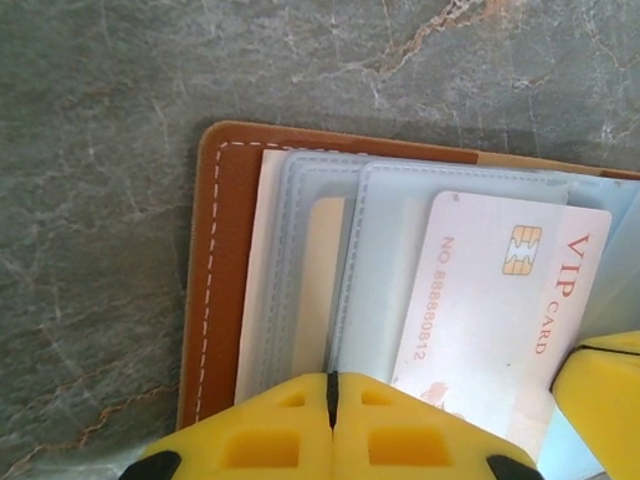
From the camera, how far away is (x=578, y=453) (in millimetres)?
145

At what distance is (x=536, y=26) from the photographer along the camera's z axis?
105 millimetres

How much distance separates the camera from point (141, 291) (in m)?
0.083

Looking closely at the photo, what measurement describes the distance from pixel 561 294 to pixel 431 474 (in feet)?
0.247

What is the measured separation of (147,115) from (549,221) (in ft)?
0.287

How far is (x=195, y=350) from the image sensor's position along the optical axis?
0.087 m

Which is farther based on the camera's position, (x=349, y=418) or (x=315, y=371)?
(x=315, y=371)

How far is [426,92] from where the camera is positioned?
97 mm

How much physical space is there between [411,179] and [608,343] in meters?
0.078

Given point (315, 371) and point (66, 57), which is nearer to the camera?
point (66, 57)

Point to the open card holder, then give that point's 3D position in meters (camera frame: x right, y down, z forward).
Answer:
(215, 292), at (-0.018, 0.009, 0.085)

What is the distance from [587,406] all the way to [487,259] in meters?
0.048

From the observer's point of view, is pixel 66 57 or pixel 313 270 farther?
pixel 313 270

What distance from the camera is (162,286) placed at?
0.279 ft

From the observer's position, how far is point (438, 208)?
0.312 ft

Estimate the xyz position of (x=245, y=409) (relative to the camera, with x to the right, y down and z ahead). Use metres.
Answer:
(-0.012, 0.026, 0.077)

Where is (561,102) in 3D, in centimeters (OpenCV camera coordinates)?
(5.8, -3.3, 11.6)

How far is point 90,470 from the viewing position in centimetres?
8.9
